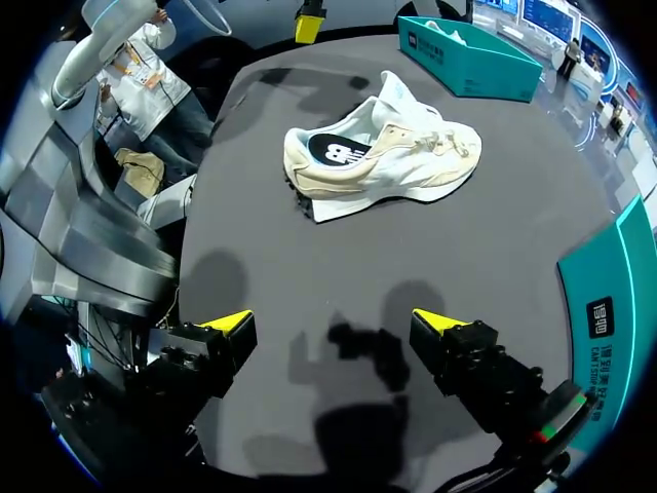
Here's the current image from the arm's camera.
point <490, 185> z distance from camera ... 27.1 centimeters
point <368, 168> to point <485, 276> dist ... 19.8 centimeters
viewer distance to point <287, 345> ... 23.7 centimeters
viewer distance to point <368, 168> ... 21.9 centimeters
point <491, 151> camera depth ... 29.5 centimeters
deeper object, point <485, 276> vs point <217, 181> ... point <217, 181>
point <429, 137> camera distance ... 20.9 centimeters
